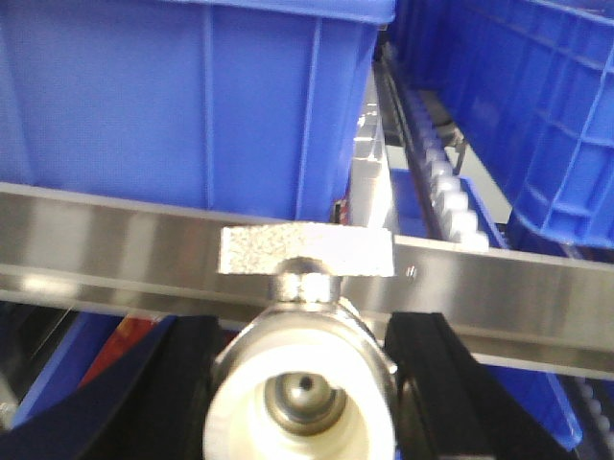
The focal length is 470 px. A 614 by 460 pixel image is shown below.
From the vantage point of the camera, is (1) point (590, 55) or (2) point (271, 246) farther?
(1) point (590, 55)

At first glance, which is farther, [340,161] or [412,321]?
[340,161]

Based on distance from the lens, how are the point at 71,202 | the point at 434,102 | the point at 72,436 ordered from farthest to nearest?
the point at 434,102 > the point at 71,202 > the point at 72,436

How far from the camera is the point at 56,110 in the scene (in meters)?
0.324

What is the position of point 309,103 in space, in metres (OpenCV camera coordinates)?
(0.009, -0.069, 0.308)

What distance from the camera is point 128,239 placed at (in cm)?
32.1

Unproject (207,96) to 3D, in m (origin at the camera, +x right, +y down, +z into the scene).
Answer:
(-0.057, -0.074, 0.310)

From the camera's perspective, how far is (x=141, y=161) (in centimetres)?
34.2

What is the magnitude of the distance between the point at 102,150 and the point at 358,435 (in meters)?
0.298

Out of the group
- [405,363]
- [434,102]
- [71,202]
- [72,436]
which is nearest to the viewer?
[72,436]

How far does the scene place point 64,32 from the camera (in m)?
0.296

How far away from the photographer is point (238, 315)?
1.095 feet

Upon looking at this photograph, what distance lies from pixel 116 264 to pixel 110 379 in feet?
0.858

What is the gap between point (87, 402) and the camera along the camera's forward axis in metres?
0.075

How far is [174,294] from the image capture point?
0.330 m

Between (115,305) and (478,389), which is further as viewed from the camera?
(115,305)

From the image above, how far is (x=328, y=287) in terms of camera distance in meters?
0.109

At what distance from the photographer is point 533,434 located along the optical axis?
70 millimetres

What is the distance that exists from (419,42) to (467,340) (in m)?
0.541

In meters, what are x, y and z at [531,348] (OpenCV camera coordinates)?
(0.164, 0.097, 0.330)

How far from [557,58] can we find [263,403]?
0.385m

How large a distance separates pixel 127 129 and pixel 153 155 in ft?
0.080

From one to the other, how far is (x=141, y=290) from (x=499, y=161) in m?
0.350
